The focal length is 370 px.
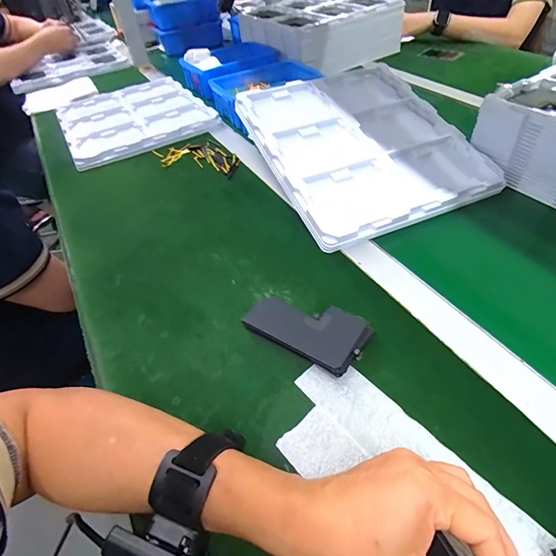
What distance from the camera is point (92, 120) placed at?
763 mm

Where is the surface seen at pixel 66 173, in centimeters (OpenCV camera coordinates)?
(-34.9, -17.2, 60.3)

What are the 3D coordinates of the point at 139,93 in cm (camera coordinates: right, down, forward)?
(-32.1, -42.7, 84.6)

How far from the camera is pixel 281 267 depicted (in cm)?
43.6

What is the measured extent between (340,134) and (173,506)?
0.506 metres

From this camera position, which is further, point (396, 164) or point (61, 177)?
point (61, 177)

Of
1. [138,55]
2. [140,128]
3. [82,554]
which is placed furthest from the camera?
[138,55]

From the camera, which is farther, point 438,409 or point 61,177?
point 61,177

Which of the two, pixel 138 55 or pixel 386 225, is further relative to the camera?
pixel 138 55

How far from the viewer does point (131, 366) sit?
357 millimetres

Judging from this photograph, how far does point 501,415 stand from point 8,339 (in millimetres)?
648

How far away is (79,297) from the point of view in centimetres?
42.4

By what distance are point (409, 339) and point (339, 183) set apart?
0.776ft

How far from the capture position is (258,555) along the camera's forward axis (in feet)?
0.805

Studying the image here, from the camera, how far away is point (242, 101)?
0.577 metres

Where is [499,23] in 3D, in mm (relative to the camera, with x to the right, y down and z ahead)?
(572, -655, 943)

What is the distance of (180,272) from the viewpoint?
0.452 metres

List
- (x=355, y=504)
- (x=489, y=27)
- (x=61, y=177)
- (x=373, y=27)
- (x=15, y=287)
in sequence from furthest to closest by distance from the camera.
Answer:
(x=489, y=27) → (x=373, y=27) → (x=61, y=177) → (x=15, y=287) → (x=355, y=504)

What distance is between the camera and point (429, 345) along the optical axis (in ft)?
1.150

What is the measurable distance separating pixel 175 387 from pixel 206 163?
415 millimetres

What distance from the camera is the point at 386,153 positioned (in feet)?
1.717

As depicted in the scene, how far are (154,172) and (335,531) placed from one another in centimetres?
58.3

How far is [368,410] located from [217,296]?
200mm
